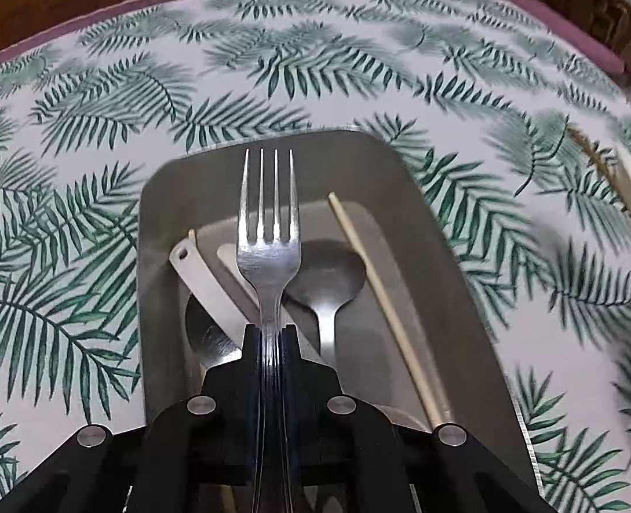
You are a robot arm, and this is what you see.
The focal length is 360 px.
distance the spot at 87,89 to the spot at 176,131 (m): 0.17
the spot at 493,411 depth (m): 0.12
the spot at 336,430 distance to camera (m): 0.08
the spot at 166,215 vs the spot at 172,88 closest: spot at 166,215
the spot at 176,131 camera distance (m): 0.25
